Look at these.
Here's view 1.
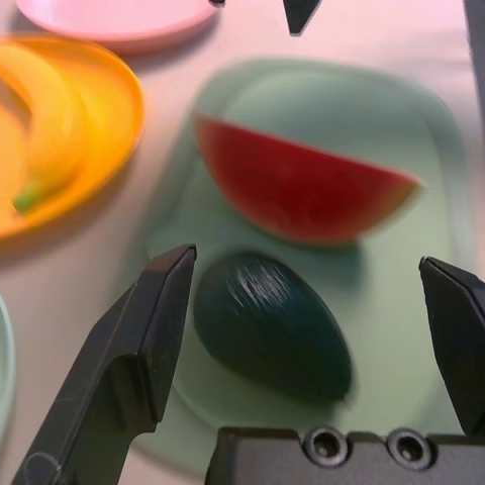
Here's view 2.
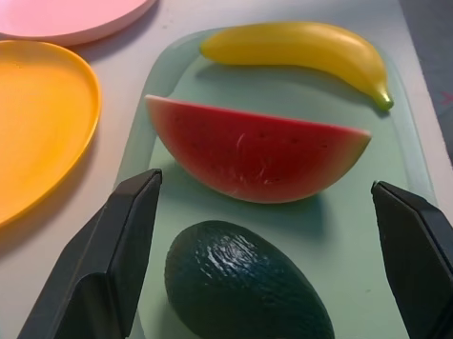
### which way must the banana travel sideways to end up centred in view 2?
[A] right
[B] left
B

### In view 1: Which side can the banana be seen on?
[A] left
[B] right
A

